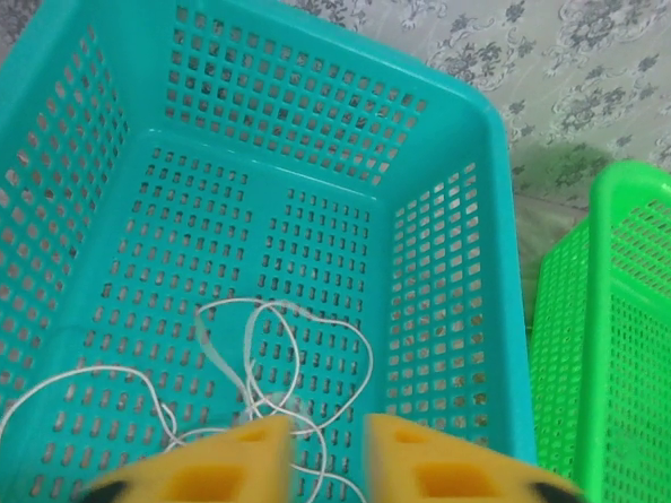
To drag the green basket at column 604, row 379 toward the centre of the photo, which way should it be pulled, right or left? Answer: Left.
Would turning the camera left swing it away from or toward the teal basket at column 167, row 157? Answer: Toward.
